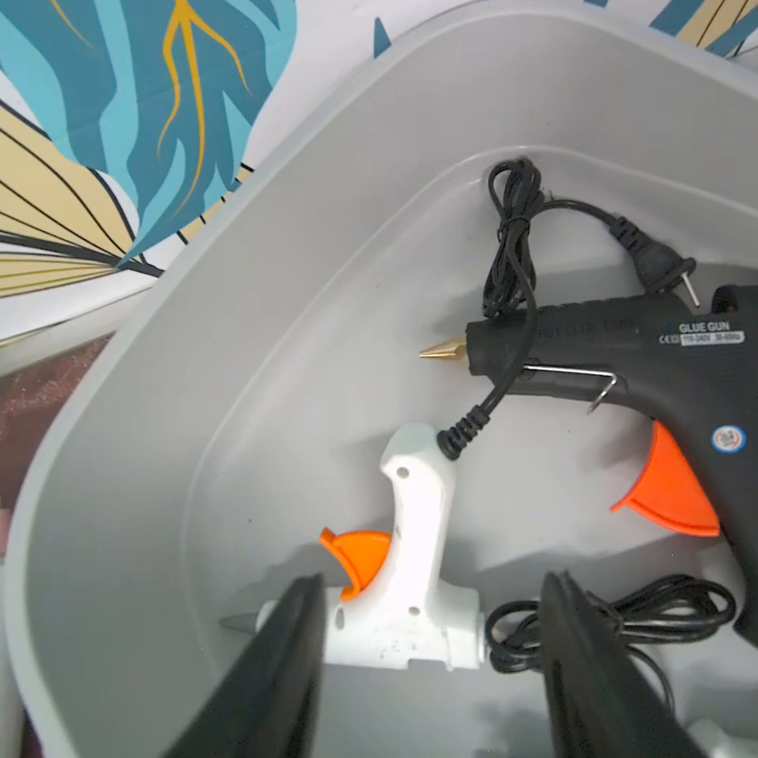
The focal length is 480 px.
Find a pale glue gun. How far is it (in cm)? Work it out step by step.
Position in the image: (400, 617)
Edges: (396, 431), (405, 668)
Size in pixels = √((405 − 396)² + (668 − 431)²) = 237 px
Physical size ≈ 9.3 cm
Depth = focal length × physical size ÷ size in pixels = 480 × 9.3 ÷ 237 = 18.8 cm
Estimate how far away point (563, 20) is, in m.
0.202
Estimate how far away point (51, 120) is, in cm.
21.4
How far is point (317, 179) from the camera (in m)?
0.221
